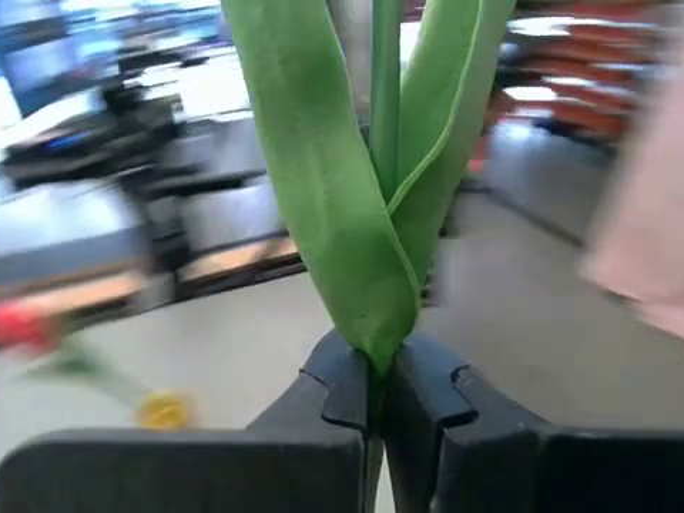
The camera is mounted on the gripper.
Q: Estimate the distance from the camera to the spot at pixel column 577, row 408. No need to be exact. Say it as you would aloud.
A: Six feet.
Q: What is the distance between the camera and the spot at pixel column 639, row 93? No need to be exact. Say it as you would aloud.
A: Eleven feet.
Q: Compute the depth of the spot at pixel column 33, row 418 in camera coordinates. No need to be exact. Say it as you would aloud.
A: Two feet.
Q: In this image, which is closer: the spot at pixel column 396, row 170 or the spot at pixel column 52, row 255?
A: The spot at pixel column 396, row 170.
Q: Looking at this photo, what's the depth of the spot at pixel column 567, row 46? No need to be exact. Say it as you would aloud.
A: Twelve feet.
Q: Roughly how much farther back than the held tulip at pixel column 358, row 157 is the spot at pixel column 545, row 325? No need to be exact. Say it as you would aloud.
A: Seven feet.
